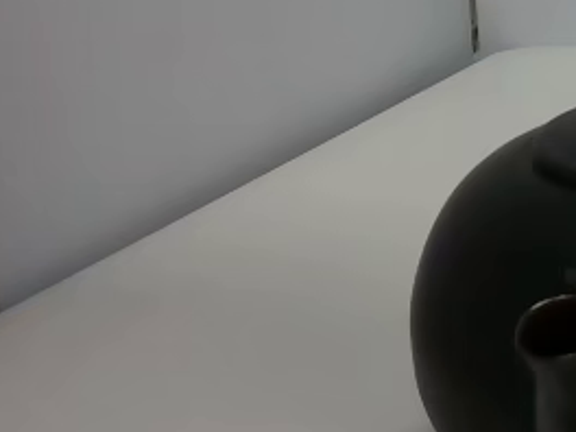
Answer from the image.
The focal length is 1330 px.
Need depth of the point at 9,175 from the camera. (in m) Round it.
approximately 0.48 meters
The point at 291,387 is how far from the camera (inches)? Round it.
approximately 15 inches
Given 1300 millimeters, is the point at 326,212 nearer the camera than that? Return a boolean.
true
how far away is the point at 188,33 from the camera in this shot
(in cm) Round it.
approximately 55 centimeters
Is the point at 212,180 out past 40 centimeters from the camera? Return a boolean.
true
